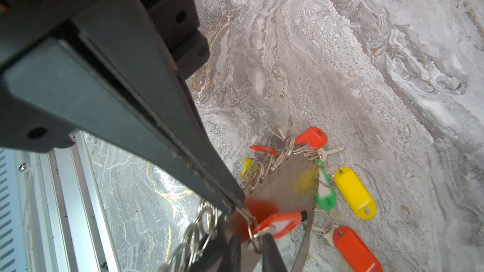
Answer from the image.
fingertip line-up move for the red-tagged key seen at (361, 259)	right: 10 centimetres and down: 8 centimetres
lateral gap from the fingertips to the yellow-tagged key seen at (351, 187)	right: 10 centimetres
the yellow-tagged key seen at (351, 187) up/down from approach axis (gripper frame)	down: 4 centimetres
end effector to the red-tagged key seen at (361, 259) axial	4 centimetres
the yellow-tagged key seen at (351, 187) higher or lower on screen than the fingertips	higher
